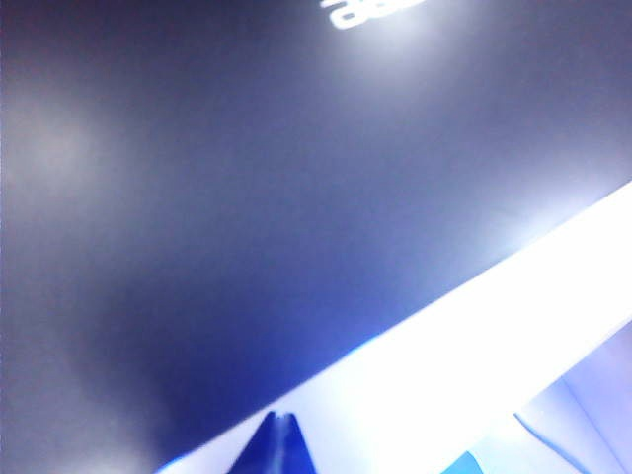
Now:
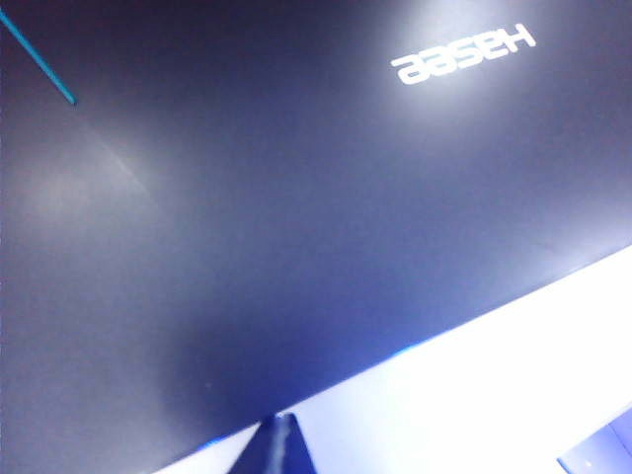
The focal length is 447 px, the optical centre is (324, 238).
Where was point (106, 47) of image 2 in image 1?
out of view
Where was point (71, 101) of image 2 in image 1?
out of view
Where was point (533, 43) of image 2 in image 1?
out of view
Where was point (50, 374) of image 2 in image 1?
out of view
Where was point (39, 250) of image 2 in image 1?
out of view
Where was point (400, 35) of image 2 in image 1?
out of view
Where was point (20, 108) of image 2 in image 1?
out of view
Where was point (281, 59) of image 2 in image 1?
out of view
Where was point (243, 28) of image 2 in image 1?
out of view
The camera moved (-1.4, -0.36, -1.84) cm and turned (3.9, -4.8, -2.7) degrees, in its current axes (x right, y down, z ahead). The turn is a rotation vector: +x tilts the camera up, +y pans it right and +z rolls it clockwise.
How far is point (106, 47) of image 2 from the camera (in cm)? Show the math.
Same point in image 1: out of view, so can't triangulate
Depth by eye ≈ 15.1 cm
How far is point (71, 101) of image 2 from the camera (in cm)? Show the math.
Same point in image 1: out of view, so can't triangulate
Depth by eye ≈ 14.0 cm
